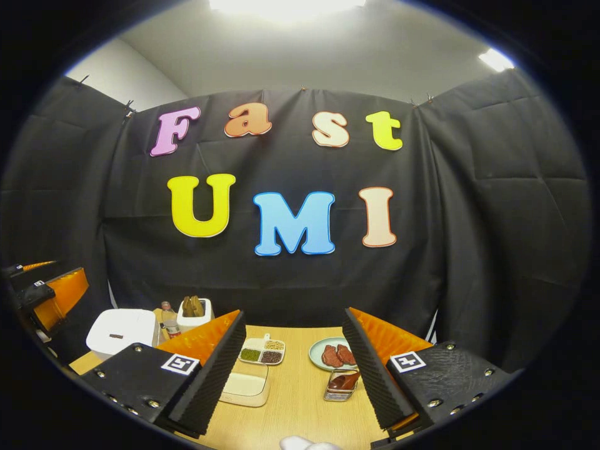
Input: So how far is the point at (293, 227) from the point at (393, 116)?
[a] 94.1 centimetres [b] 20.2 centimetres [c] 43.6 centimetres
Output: a
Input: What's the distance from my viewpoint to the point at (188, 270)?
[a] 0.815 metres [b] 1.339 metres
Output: a
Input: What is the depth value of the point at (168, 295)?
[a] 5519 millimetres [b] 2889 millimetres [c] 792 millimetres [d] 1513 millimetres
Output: c
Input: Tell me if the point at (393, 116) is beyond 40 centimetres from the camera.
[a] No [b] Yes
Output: b
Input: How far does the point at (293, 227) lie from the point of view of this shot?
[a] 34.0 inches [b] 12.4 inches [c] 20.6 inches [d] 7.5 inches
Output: a
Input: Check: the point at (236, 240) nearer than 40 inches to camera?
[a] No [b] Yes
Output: b
